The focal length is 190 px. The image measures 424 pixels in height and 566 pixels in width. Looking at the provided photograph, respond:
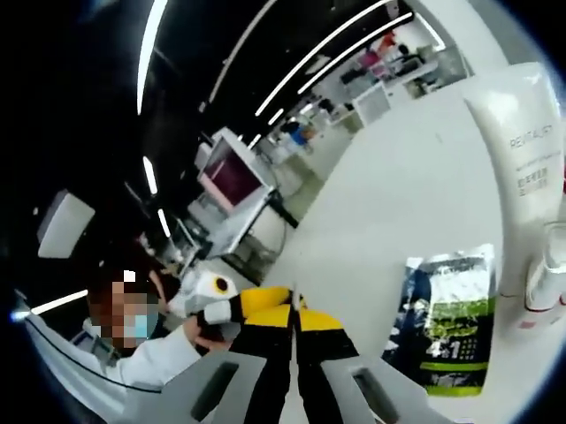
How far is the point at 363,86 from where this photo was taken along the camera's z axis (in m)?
3.297

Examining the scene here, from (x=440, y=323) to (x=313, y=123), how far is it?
3226mm

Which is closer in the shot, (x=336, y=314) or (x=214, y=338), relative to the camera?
(x=214, y=338)

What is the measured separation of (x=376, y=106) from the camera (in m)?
1.374

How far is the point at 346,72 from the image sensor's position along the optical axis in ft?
10.808

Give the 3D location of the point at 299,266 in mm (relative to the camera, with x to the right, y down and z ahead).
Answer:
(11, 101, 408)

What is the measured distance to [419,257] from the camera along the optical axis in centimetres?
20.0

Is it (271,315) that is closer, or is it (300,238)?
(271,315)

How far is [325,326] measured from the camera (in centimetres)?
8.2

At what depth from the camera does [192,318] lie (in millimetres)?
195

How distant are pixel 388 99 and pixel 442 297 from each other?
1925mm

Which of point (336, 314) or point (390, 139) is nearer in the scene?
point (336, 314)

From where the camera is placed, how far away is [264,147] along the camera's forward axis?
4.319m

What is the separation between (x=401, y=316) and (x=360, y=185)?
1.227ft

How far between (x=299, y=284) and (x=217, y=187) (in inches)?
22.29

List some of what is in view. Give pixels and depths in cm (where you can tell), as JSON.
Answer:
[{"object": "white table", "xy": [398, 203], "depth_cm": 30.7}, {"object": "person", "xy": [142, 353]}, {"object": "silver sachet", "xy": [295, 297]}, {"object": "white tube", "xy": [529, 150]}]

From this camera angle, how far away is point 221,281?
24.8 centimetres

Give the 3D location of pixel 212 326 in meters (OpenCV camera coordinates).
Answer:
(-0.098, 0.126, 0.184)
